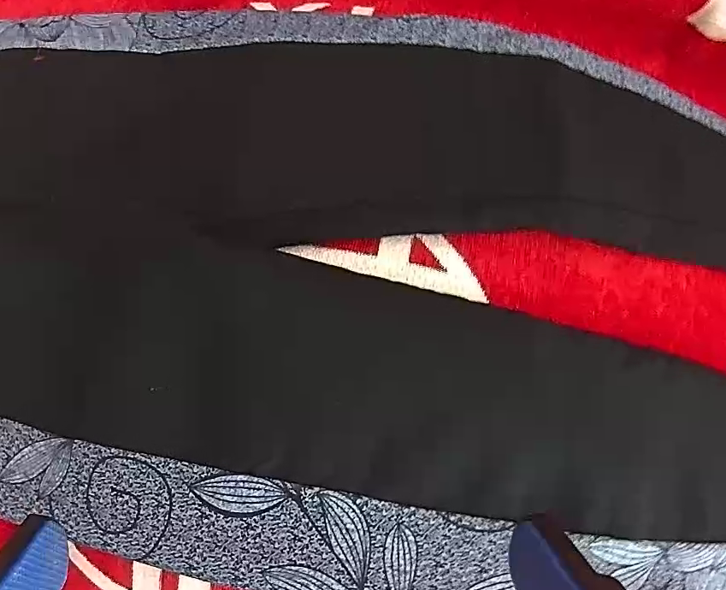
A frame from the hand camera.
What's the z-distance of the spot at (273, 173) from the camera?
302mm.
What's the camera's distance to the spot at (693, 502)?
259mm.
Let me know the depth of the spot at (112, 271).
270mm.
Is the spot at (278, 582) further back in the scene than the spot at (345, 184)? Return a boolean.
False
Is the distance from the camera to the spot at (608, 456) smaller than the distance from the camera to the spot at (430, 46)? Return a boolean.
True
